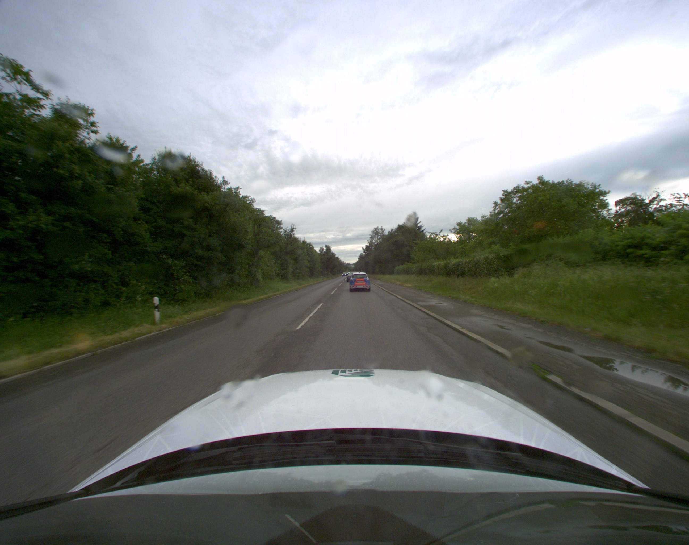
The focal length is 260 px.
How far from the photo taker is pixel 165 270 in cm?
1408

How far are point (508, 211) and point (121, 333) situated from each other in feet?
84.9

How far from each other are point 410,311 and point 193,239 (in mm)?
12123

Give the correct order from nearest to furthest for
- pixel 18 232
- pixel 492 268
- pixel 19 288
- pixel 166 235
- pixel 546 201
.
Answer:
1. pixel 18 232
2. pixel 19 288
3. pixel 166 235
4. pixel 492 268
5. pixel 546 201

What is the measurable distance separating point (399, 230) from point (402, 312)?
1898 inches

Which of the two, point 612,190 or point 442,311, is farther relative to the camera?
point 612,190

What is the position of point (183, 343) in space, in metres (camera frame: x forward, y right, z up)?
(6.46, -4.16, -1.78)

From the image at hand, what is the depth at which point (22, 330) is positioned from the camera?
7.60 meters

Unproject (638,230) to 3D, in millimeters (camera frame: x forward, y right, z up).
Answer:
(10251, 11516, 1601)

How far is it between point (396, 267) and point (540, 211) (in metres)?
27.7

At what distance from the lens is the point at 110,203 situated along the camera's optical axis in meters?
9.37

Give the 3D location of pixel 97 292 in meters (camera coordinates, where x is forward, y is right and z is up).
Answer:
(10.52, -10.29, -0.85)

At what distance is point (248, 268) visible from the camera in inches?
1007

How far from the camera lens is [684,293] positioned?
6.27m

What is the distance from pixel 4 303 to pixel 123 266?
14.5 feet

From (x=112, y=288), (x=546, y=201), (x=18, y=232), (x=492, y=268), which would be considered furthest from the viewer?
(x=546, y=201)

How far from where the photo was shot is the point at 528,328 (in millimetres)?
6187

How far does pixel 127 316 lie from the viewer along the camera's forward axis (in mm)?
10059

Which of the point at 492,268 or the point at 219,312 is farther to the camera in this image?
the point at 492,268

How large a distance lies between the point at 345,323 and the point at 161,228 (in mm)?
13210

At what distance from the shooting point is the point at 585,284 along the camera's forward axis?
9.26 metres

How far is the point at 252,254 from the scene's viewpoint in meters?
26.9

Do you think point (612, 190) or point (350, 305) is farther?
point (612, 190)
